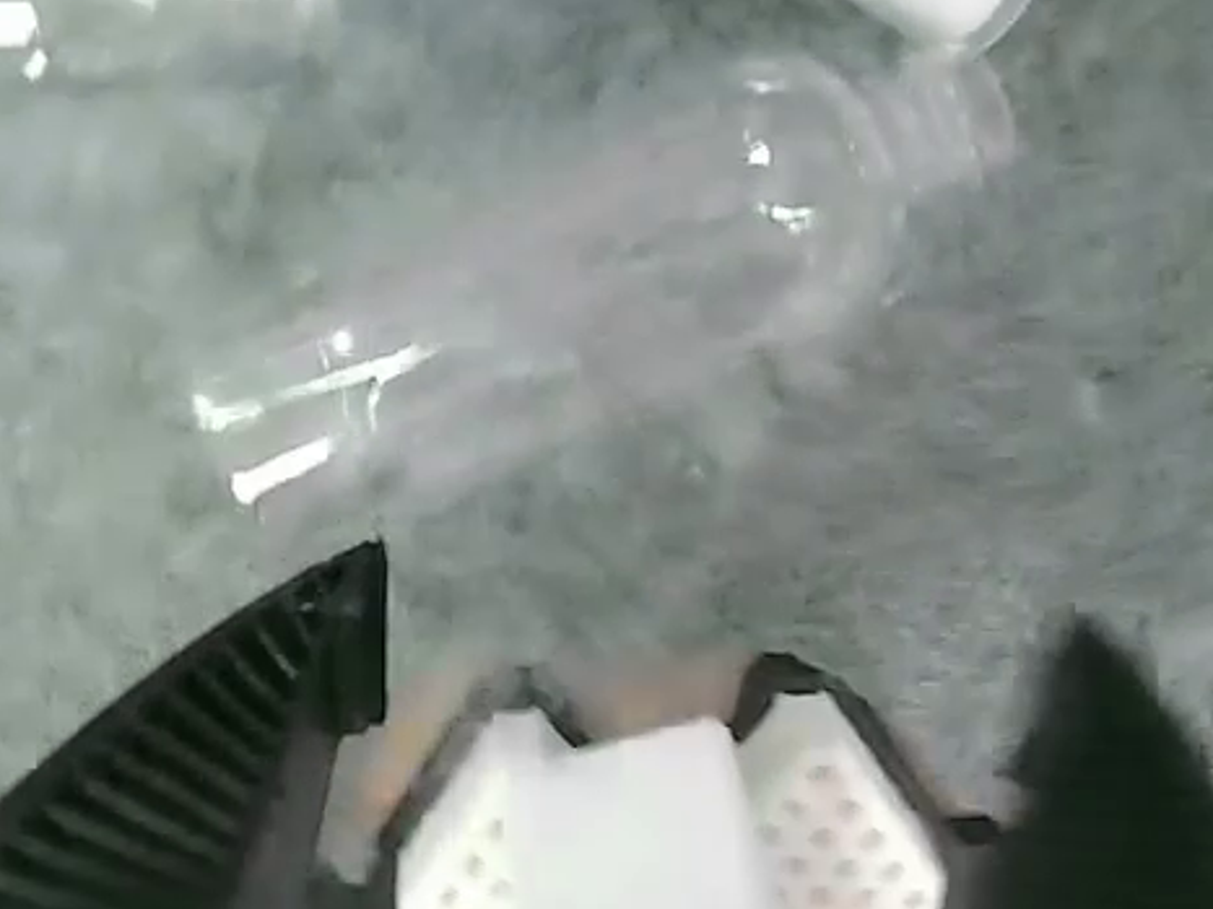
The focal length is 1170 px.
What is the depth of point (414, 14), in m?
0.168
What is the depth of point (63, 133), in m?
0.175
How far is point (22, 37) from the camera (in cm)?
16.9
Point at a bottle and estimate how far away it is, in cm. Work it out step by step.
Pixel: (715, 227)
Endpoints: (223, 469), (996, 82)
Apparent span = sqrt((996 - 223)**2 + (469 - 82)**2) = 864 px
Real span ~ 13.8 cm
Depth = focal length * real span / apparent span = 1170 * 13.8 / 864 = 18.7 cm
